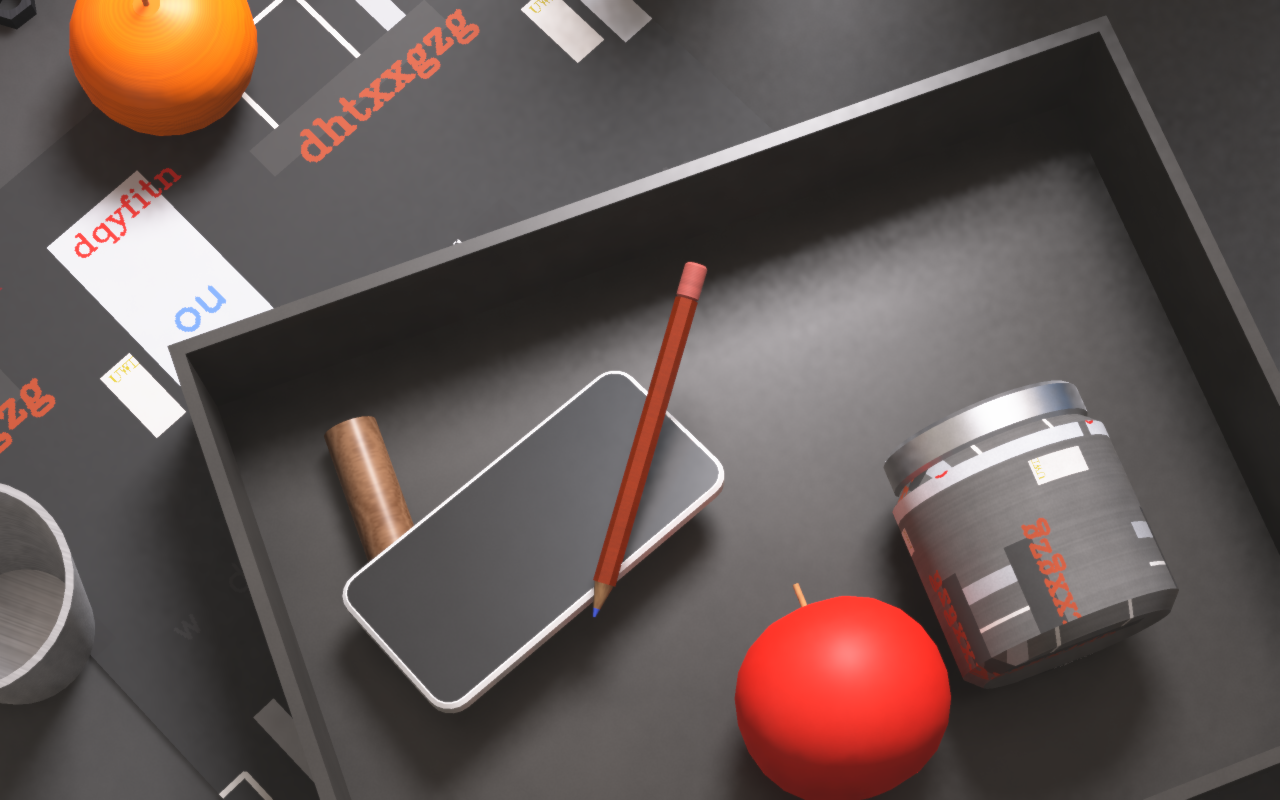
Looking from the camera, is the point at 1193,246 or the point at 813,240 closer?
the point at 1193,246

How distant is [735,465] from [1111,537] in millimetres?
168

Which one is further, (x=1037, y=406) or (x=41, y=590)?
(x=41, y=590)

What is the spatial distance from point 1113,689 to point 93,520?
42.3 cm

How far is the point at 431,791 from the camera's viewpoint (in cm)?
90.7

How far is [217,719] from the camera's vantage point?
3.013 feet

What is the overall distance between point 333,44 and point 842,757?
393 mm

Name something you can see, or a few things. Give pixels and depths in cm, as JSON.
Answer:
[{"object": "pencil", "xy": [648, 432], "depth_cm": 88.9}, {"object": "jar", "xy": [1027, 534], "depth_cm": 84.8}]

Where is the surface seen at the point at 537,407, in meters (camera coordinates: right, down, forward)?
(-0.043, 0.003, 0.954)

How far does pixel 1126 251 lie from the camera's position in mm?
975

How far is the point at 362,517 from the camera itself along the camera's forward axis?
91.9 centimetres

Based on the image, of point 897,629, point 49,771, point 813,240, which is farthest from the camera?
point 813,240

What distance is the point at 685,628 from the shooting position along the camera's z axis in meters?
0.927

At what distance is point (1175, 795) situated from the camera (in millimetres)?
836

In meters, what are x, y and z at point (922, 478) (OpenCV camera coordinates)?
(0.108, 0.030, 0.874)

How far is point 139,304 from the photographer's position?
96.9cm

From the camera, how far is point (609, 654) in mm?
923

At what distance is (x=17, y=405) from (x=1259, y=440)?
512 millimetres
